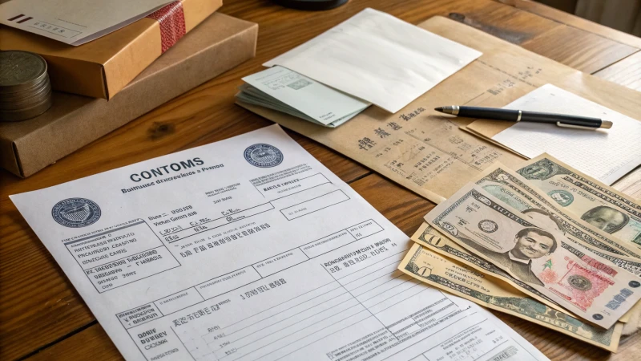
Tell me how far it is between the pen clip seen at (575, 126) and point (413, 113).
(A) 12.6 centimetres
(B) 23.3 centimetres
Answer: A
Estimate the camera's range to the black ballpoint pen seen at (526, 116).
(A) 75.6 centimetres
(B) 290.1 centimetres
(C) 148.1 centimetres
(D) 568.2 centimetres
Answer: A
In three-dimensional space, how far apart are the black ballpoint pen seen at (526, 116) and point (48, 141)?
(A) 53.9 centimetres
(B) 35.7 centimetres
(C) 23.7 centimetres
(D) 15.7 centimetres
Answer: B
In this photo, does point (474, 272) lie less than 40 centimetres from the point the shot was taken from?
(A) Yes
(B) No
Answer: B
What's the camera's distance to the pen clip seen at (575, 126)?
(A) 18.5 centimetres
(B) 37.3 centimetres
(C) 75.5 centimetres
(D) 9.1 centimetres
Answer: C
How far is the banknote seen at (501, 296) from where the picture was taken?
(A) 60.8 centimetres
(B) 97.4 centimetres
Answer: A
